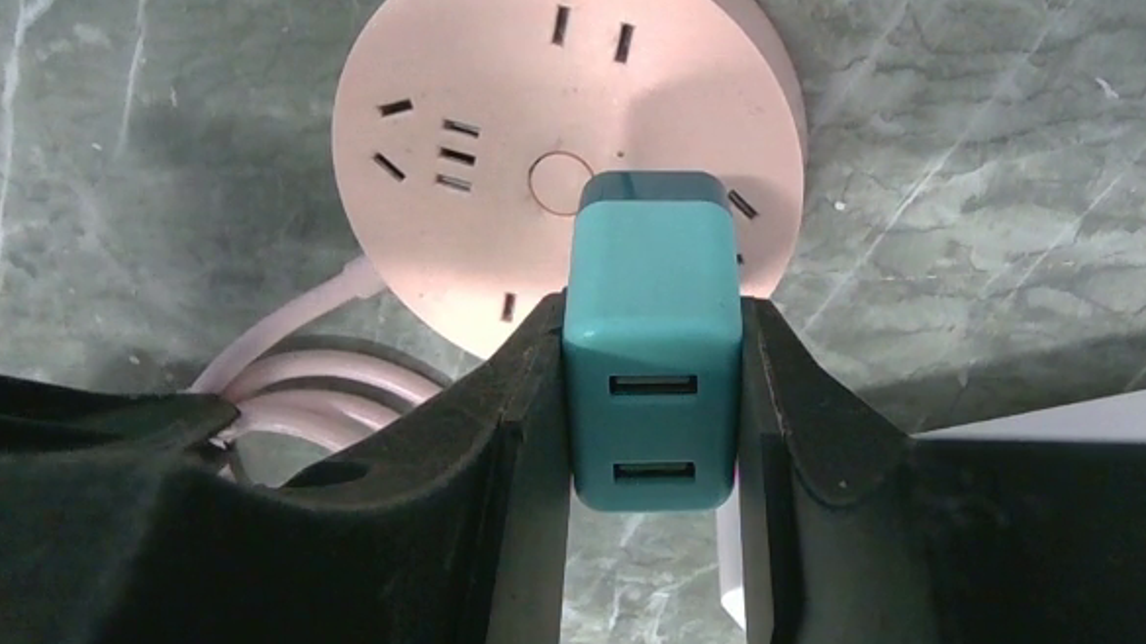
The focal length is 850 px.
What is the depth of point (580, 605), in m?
0.27
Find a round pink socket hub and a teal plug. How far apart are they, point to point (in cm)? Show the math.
Round pink socket hub: pixel (567, 55), depth ≈ 16.6 cm
Teal plug: pixel (653, 310), depth ≈ 12.0 cm
Gap across the image ≈ 4.8 cm
Depth gap = 16.6 − 12.0 = 4.6 cm
Total distance = √(gap across the image² + depth gap²) = √(4.8² + 4.6²) = 6.6 cm
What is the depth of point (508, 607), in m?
0.07
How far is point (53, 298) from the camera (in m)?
0.24
